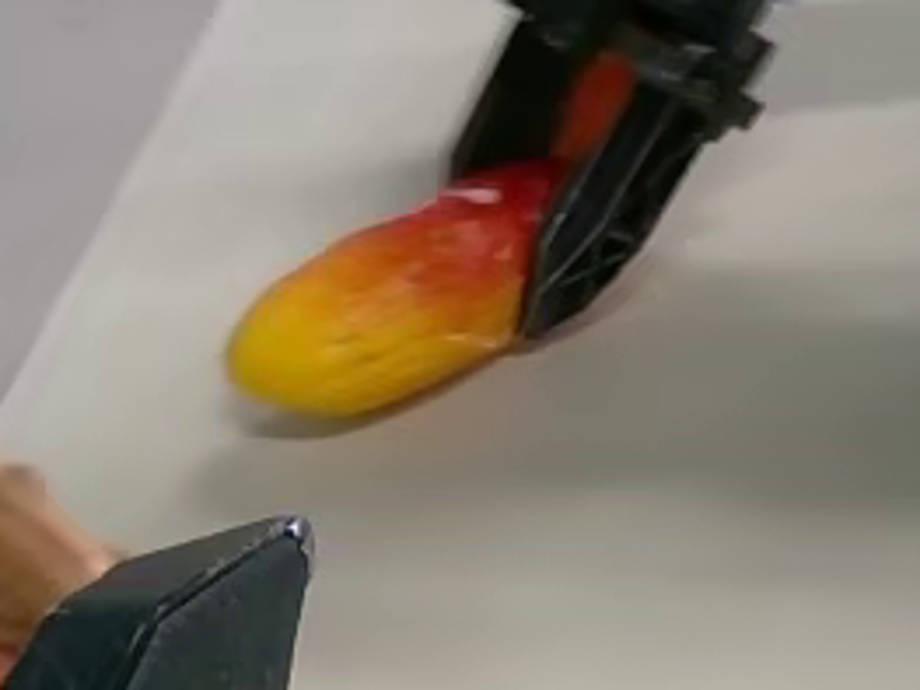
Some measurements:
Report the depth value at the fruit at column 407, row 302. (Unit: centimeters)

34.5 cm.

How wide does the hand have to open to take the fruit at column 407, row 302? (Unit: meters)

0.041 m.

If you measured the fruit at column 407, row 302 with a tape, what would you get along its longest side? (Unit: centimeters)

8.3 cm.

